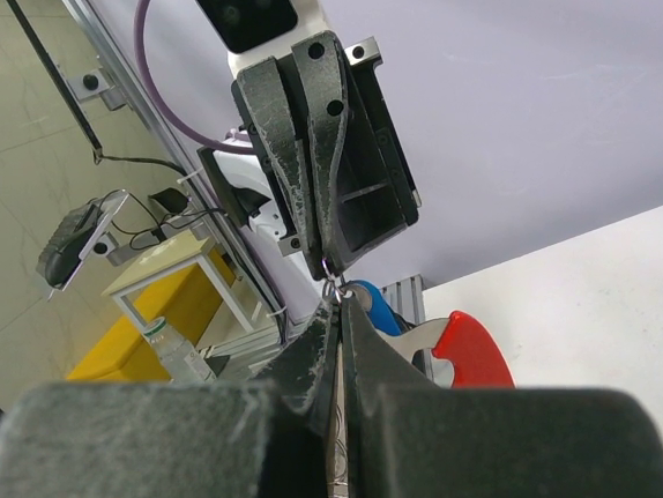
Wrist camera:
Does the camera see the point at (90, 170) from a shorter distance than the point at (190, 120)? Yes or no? No.
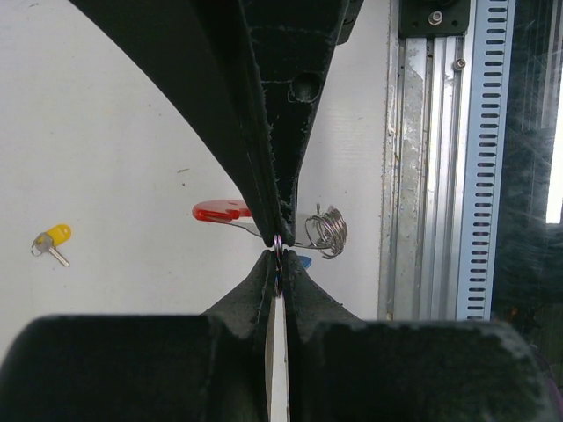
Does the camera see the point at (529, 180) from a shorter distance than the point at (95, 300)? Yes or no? Yes.
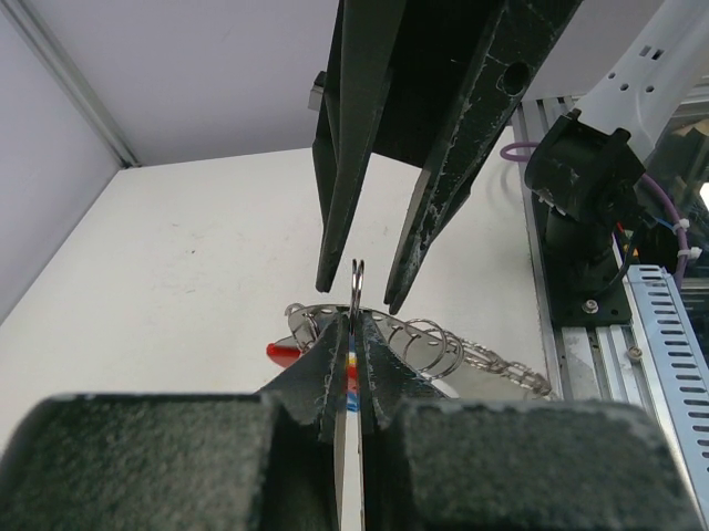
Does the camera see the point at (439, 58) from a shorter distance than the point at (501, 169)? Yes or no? Yes.
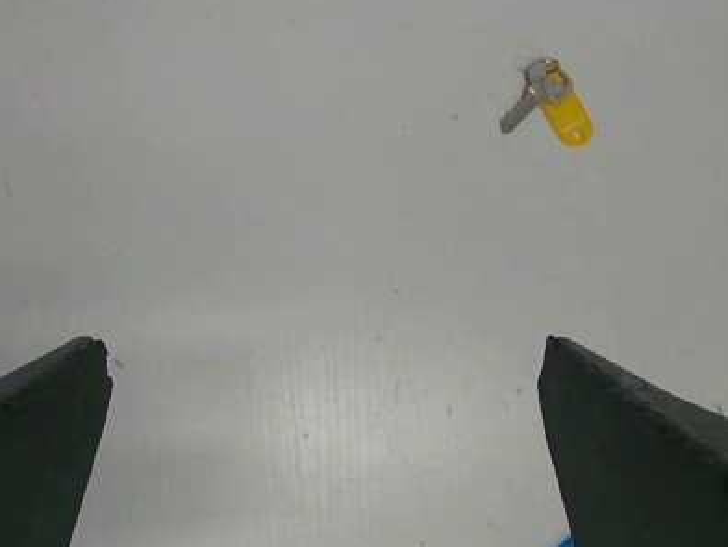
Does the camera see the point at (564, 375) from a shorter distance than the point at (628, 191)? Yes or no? Yes.
